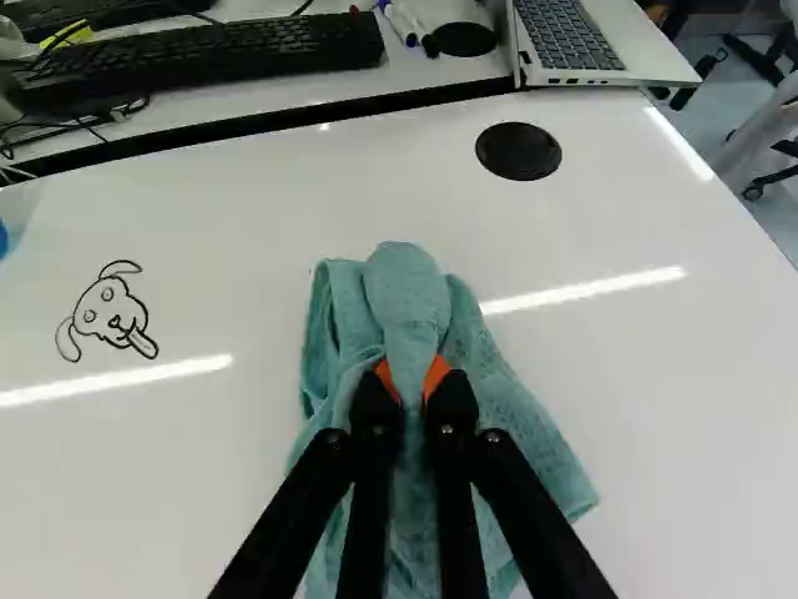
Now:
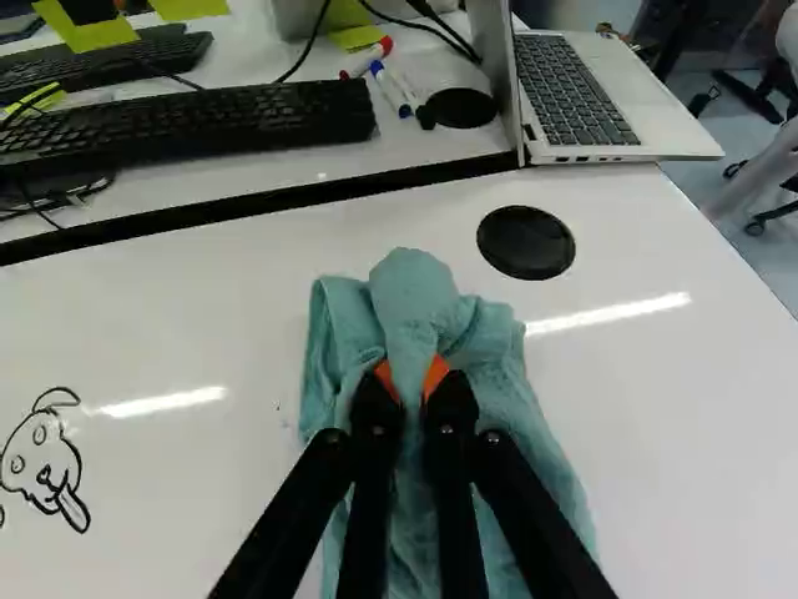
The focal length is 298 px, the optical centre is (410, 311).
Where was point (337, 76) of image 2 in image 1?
[347, 10]
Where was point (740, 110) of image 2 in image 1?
[747, 75]
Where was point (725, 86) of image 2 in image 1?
[733, 50]
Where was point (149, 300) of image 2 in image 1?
[192, 195]
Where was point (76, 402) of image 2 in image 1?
[138, 270]
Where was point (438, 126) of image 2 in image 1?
[441, 54]
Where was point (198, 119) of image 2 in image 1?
[224, 45]
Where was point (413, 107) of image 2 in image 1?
[419, 36]
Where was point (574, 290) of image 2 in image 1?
[558, 188]
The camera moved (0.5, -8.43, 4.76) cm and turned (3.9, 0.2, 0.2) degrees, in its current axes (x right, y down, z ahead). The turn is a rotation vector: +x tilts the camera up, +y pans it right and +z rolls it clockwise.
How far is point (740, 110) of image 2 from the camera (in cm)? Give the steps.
In image 1: (747, 75)
Lens distortion: too large to triangulate
Depth by eye: about 180.3 cm
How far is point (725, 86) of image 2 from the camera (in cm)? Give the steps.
In image 1: (733, 50)
Lens distortion: too large to triangulate
Depth by eye: about 194.4 cm
